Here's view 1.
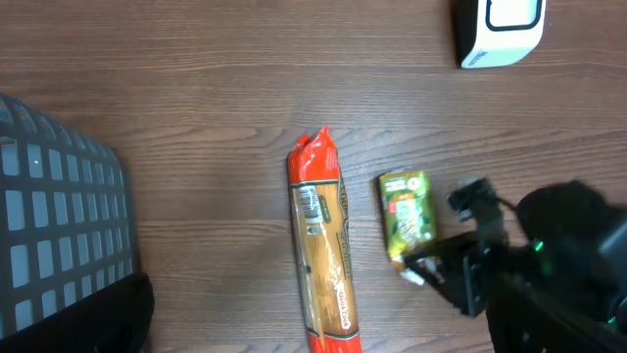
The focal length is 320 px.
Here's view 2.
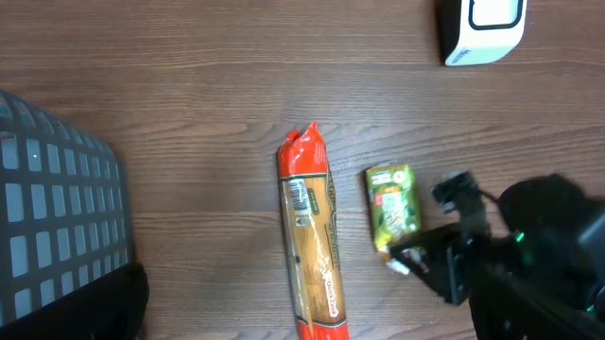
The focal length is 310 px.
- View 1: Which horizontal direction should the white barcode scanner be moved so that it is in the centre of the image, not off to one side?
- Left.
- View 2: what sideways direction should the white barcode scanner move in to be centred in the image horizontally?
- Left.
